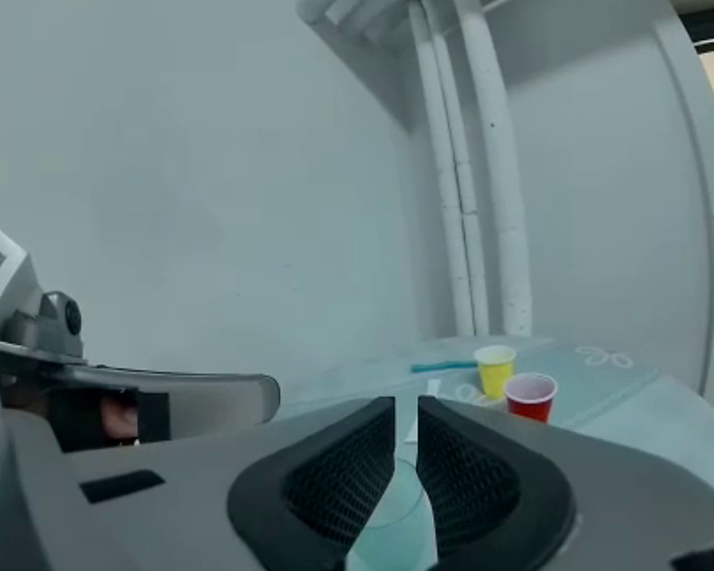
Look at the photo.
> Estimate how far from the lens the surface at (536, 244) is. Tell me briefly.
The range from the camera to the surface at (536, 244) is 29.3 in.
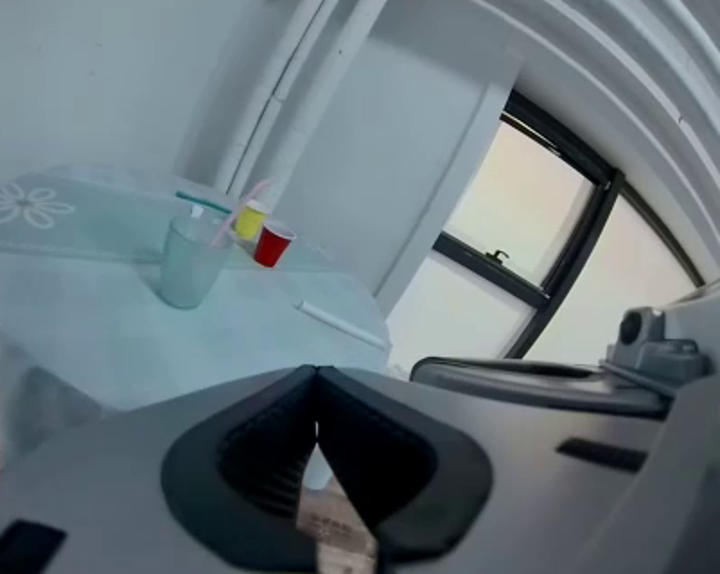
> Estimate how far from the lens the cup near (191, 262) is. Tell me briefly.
The range from the camera to the cup near (191, 262) is 10.0 in.
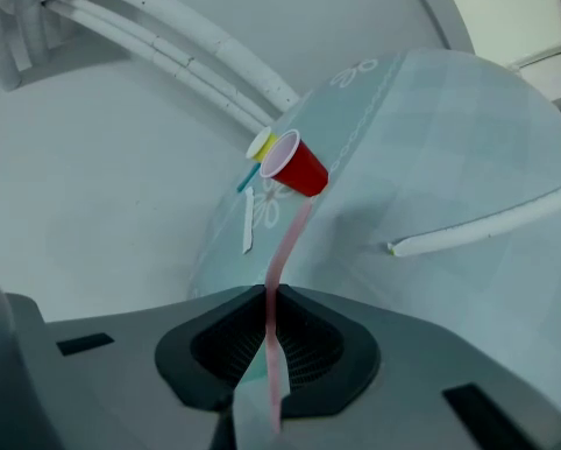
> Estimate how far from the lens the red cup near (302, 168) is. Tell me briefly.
The range from the camera to the red cup near (302, 168) is 7.9 in.
